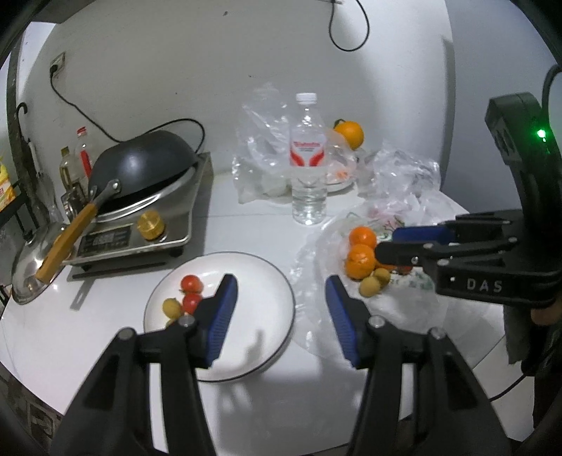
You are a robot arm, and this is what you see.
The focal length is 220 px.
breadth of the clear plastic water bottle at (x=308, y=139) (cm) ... 5.4
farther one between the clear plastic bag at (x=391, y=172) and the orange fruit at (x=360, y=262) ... clear plastic bag
